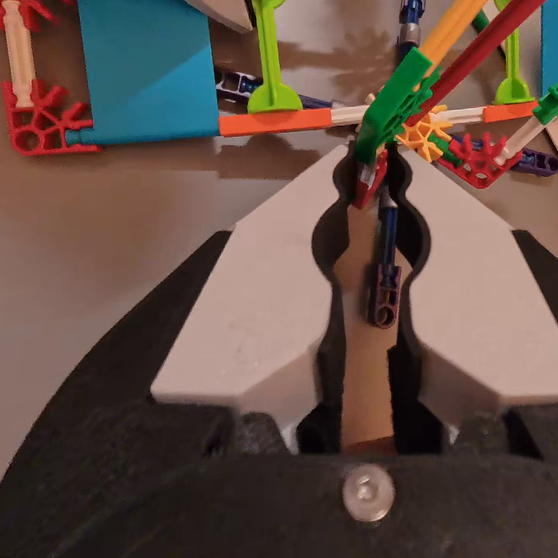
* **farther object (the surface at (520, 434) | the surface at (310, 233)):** the surface at (310, 233)
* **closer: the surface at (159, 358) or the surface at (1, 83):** the surface at (159, 358)
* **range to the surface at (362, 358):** 6.7 inches
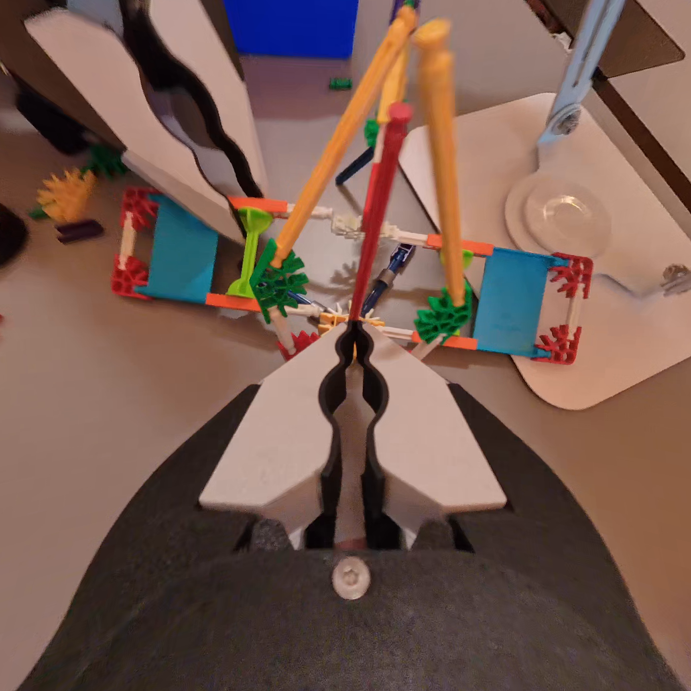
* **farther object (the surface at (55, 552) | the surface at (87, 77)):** the surface at (55, 552)
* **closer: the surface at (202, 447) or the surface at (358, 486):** the surface at (202, 447)
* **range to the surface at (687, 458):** 7.2 inches
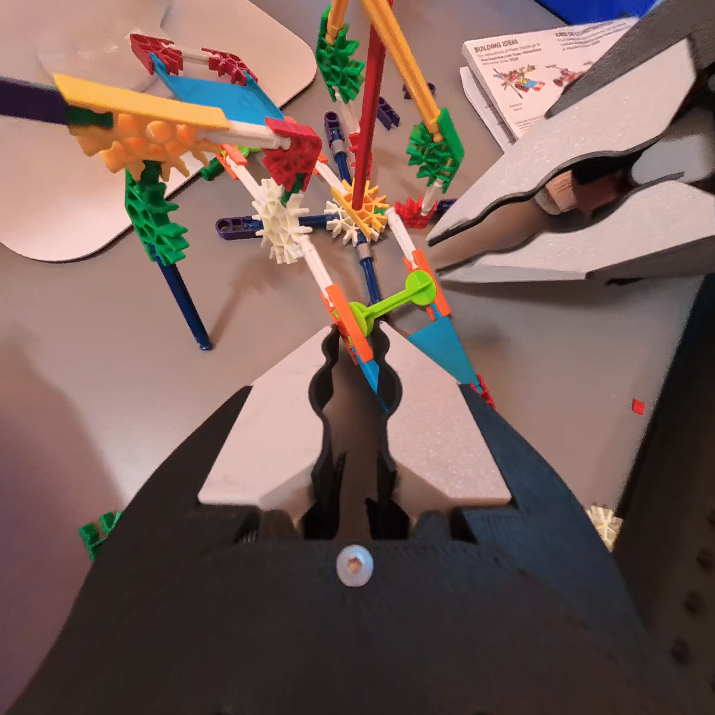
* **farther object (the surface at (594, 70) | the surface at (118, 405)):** the surface at (118, 405)
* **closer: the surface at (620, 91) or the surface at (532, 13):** the surface at (620, 91)
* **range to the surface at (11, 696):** 4.4 inches
